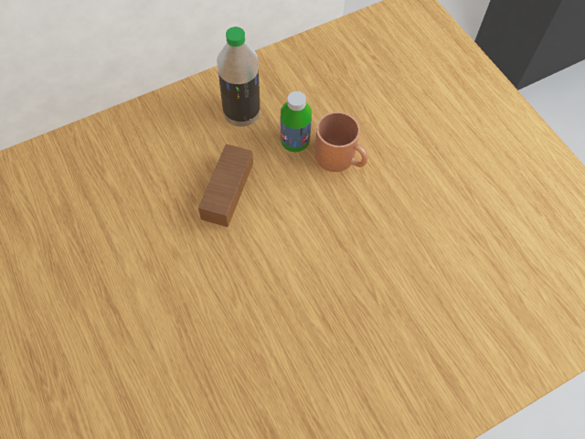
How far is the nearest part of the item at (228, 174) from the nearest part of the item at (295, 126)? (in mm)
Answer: 64 mm
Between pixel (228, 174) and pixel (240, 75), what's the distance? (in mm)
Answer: 161 mm
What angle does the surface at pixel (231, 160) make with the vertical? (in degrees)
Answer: 90°
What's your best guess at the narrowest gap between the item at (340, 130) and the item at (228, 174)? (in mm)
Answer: 109 mm
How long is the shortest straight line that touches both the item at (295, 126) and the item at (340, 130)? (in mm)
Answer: 14 mm
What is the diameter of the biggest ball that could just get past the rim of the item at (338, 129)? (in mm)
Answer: 66 mm
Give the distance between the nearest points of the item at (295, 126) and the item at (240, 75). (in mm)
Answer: 55 mm
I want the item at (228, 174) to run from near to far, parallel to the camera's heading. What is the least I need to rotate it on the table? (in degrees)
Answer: 15°
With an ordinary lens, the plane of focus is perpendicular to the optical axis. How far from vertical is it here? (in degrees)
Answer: 62°
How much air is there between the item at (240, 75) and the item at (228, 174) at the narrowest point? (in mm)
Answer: 68 mm
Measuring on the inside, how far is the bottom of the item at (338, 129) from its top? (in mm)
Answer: 71 mm
